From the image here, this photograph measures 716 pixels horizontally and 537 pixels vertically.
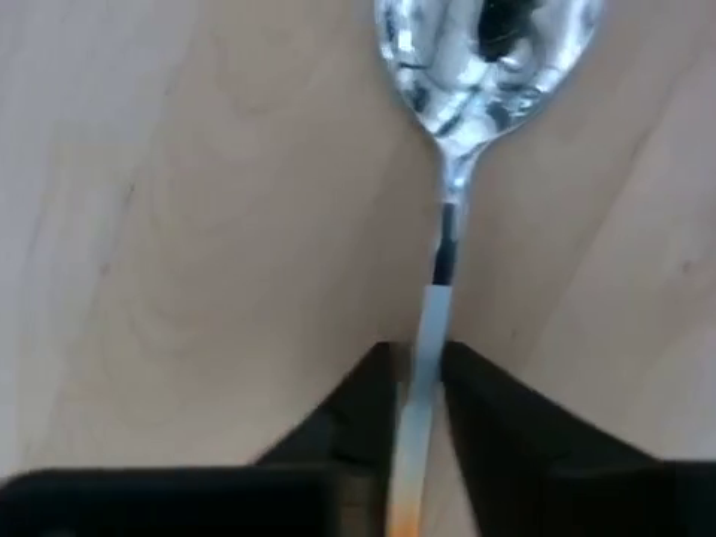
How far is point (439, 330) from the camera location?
0.100 meters

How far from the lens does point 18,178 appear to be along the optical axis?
10.0 centimetres

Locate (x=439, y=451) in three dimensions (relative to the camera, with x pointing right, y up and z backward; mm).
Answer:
(18, -40, -104)

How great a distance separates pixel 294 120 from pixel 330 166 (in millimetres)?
12

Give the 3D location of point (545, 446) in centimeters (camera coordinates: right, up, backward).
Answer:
(2.4, -2.3, -6.1)

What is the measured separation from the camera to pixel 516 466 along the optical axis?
6.4cm

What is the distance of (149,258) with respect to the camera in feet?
0.338

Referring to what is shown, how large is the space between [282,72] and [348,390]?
0.062 metres

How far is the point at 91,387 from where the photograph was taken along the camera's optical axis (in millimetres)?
108

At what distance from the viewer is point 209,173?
0.100 metres

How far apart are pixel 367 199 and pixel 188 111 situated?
0.131 feet

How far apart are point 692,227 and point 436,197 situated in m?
0.055

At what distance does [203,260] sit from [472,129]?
60mm

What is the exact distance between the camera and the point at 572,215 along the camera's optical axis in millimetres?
99

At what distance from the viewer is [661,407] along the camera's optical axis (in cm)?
10.7

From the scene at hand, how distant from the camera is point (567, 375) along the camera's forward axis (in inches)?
4.17

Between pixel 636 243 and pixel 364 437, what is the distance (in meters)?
0.074

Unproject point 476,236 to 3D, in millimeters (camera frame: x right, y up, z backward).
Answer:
(25, 7, -100)
